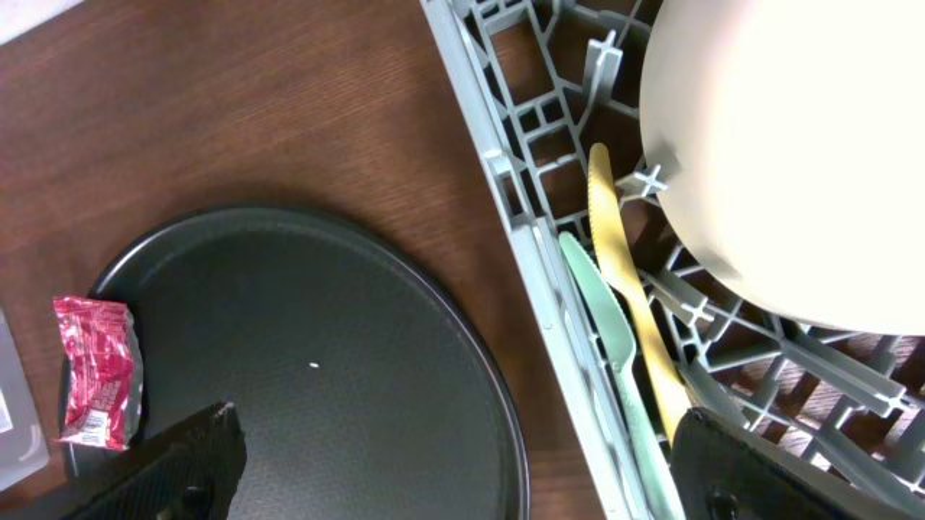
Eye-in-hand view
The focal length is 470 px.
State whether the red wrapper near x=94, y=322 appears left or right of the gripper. Pretty sure it's left.
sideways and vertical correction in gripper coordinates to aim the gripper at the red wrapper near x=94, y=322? To line the gripper up with the red wrapper near x=94, y=322 in its own frame, it should move 27.0 centimetres to the left and 11.4 centimetres down.
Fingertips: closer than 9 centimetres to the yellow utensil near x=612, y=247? No
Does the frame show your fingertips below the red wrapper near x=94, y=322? Yes.
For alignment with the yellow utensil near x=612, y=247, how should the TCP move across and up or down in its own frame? Move 8.0 centimetres to the right and 2.6 centimetres down.
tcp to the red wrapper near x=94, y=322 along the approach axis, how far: That'd be 21.8 centimetres.
